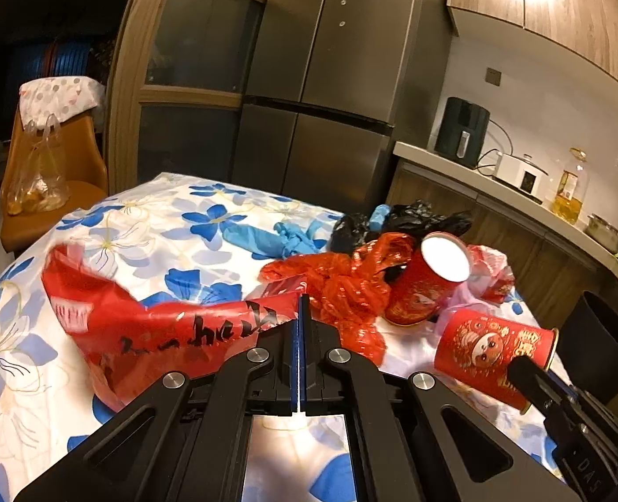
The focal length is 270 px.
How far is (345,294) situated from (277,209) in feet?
0.91

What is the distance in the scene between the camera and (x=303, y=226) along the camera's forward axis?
0.40 meters

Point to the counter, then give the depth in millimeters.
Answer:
(434, 157), 802 millimeters

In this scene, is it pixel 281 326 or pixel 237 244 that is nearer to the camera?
pixel 281 326

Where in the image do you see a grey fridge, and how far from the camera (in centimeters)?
(324,88), 83.3 centimeters

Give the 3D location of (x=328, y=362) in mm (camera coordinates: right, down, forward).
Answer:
(6, 35, 79)

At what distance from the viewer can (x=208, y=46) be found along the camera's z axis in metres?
0.86

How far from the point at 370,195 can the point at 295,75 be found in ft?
1.80

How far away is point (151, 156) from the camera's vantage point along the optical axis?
0.92m

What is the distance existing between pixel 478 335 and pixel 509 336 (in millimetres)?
24

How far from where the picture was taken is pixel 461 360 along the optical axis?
152 mm

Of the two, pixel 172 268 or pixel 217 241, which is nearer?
pixel 172 268

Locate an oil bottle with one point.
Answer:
(571, 190)

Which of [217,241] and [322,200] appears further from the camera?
[322,200]

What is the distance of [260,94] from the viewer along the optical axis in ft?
3.30

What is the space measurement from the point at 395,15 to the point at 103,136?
1.15 metres

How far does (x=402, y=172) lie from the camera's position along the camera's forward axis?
35.65 inches

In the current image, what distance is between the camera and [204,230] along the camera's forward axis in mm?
315

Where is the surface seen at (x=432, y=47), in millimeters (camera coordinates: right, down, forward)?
(522, -826, 785)

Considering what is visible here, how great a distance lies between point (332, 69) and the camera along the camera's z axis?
31.11 inches
